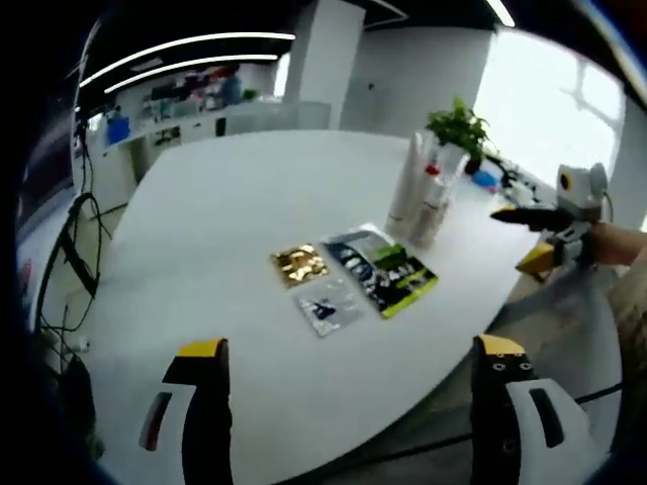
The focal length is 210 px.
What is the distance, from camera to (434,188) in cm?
30.1

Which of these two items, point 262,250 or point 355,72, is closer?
point 262,250

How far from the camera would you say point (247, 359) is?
17.4 cm

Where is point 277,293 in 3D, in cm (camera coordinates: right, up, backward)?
(-8.0, -5.3, -24.2)

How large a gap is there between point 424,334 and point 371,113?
3277mm

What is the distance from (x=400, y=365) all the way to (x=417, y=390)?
34mm

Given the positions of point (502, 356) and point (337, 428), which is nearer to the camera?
point (502, 356)

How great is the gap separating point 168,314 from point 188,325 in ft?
0.117

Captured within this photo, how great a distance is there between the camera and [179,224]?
299 millimetres

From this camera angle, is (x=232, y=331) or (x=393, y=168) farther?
(x=393, y=168)

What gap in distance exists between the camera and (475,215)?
538mm

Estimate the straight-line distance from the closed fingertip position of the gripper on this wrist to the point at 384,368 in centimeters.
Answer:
10.7

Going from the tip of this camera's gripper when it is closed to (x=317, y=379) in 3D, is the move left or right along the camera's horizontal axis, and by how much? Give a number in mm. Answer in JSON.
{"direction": "left", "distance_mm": 23}

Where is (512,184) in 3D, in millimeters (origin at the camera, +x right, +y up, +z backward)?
(917, 354, -876)

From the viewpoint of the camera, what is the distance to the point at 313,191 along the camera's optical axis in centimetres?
45.6

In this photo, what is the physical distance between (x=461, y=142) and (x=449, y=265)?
0.828 metres

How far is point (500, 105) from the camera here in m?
1.448

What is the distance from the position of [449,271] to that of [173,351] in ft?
1.309

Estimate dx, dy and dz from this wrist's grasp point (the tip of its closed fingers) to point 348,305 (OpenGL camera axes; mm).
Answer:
(7, -16, -122)

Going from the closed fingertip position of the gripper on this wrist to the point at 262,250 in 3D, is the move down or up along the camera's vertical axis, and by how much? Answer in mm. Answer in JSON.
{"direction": "up", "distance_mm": 49}

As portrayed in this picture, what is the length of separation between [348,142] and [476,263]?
79.4 centimetres

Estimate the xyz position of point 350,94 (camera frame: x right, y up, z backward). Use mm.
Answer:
(87, 2484, -2808)

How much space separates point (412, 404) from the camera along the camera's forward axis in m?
0.161

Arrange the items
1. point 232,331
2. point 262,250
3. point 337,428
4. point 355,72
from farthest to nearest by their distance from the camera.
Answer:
point 355,72
point 262,250
point 232,331
point 337,428

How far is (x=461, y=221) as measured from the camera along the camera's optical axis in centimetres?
48.0

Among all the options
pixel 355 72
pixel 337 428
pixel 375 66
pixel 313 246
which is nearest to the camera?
pixel 337 428

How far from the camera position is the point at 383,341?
0.217 m
